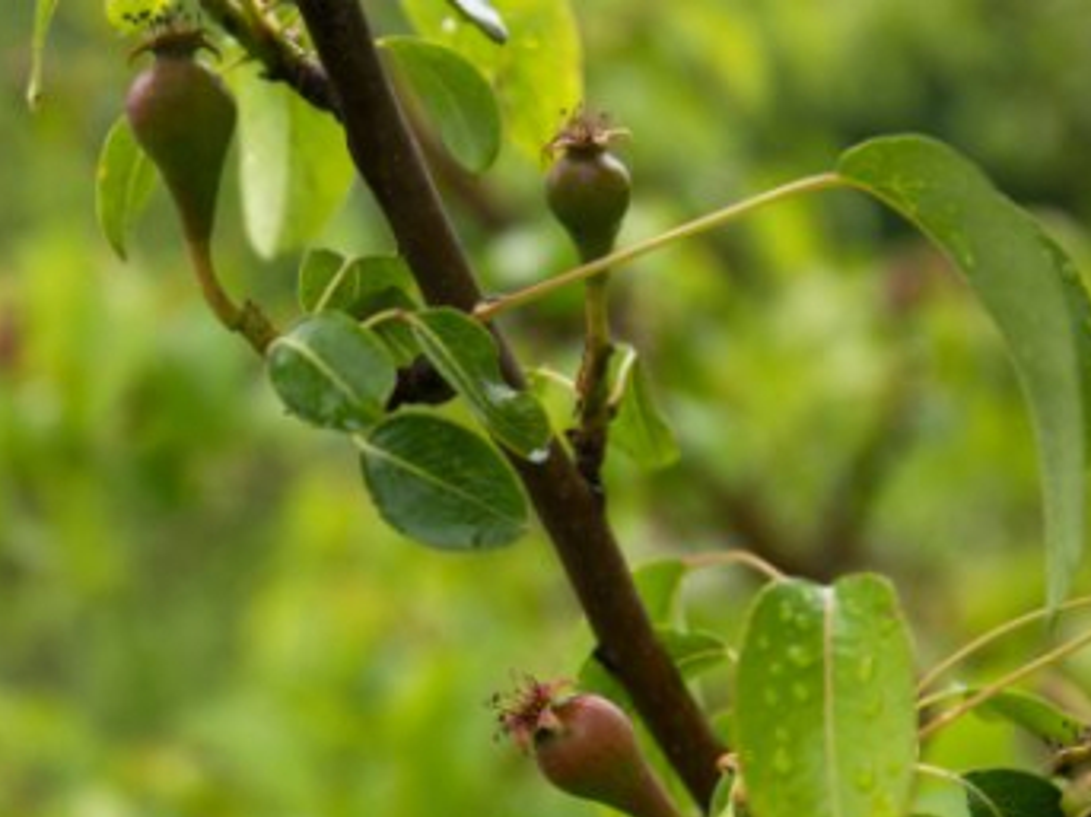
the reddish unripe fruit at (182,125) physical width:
1.2 centimeters
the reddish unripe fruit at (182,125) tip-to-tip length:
2.5 centimeters
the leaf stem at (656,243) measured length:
4.5 centimeters
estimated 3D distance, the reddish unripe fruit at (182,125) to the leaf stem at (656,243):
5.7 centimeters
